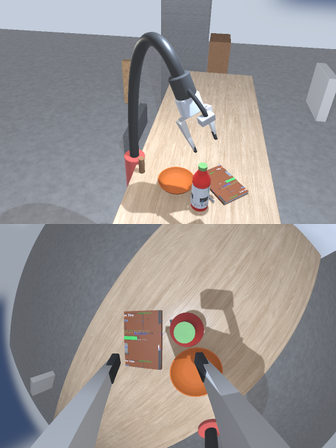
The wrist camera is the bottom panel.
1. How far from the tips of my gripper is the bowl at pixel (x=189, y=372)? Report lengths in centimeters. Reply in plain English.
Measured at the fingertips, my distance to the bowl at pixel (x=189, y=372) is 27.0 cm.
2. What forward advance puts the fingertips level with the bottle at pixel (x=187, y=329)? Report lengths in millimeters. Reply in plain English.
The forward distance from the fingertips along the approach axis to the bottle at pixel (x=187, y=329) is 56 mm.
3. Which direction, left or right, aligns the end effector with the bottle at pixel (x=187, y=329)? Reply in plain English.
Relative to the gripper, the bottle at pixel (x=187, y=329) is on the right.
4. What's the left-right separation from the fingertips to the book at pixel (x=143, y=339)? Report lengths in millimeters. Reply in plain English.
Laterally, the book at pixel (x=143, y=339) lies away from the gripper tips by 38 mm left.
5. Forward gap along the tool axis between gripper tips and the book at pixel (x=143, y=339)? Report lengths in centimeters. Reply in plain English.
The approach-axis offset between the TCP and the book at pixel (x=143, y=339) is 24.1 cm.
